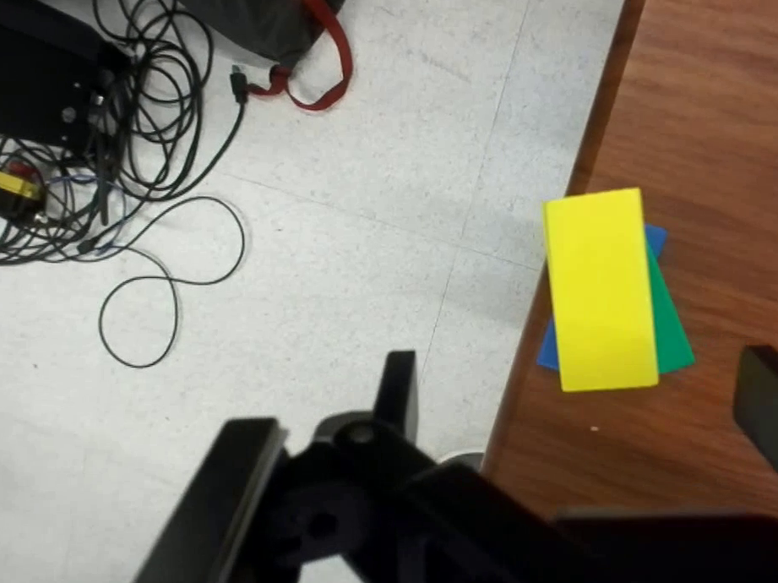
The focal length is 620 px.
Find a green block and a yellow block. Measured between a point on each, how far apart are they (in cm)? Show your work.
Green block: at (670, 329), depth ≈ 19.6 cm
Yellow block: at (602, 291), depth ≈ 18.5 cm
Gap across the image ≈ 2.7 cm
Depth gap = 19.6 − 18.5 = 1.1 cm
Distance = √(gap across the image² + depth gap²) = √(2.7² + 1.1²) = 2.9 cm
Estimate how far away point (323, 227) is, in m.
1.073
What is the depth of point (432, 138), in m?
1.016
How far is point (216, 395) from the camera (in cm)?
116.2
